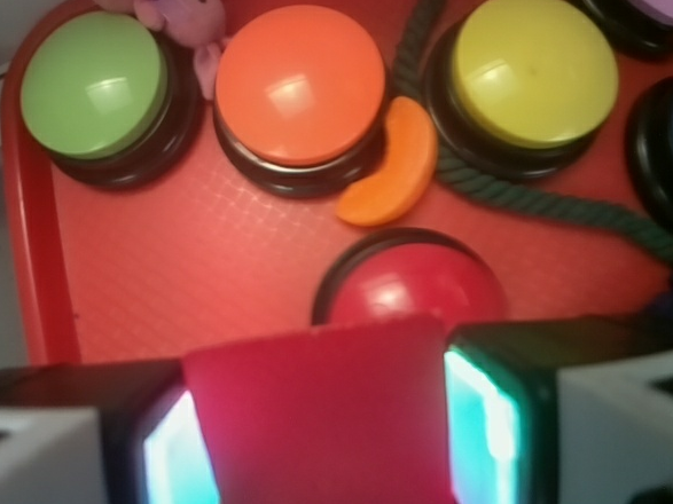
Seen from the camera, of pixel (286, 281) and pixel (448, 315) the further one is pixel (286, 281).
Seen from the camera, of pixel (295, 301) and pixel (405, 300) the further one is pixel (295, 301).
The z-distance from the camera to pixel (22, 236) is 17.5 centimeters.
